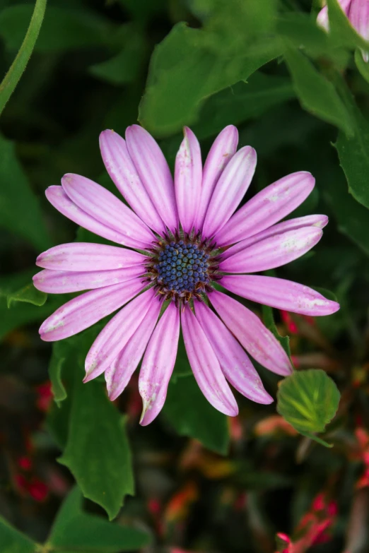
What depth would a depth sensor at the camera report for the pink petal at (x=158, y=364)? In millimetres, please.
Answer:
169
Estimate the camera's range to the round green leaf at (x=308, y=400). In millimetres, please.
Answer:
157
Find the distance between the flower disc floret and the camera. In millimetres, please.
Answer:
185
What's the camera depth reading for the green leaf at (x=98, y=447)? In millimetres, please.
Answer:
192
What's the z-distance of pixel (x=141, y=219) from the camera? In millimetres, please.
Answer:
174
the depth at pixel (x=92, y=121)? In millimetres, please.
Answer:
245
